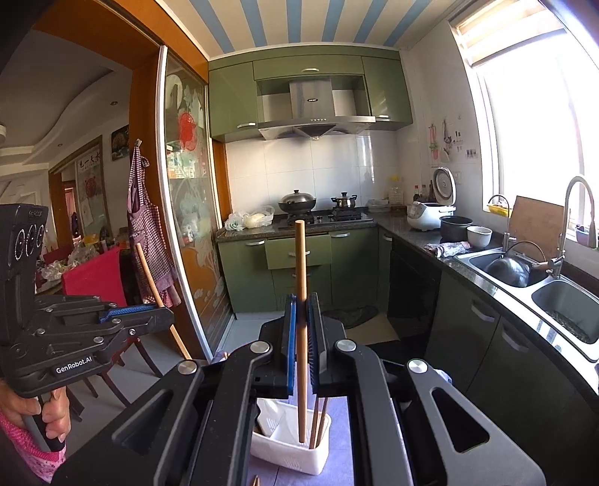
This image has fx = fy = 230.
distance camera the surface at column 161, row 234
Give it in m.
1.16

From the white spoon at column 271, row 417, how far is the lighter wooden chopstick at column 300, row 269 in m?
0.27

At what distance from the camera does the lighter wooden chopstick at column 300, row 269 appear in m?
0.14

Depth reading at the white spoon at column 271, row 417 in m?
0.26

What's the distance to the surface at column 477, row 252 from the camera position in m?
0.86

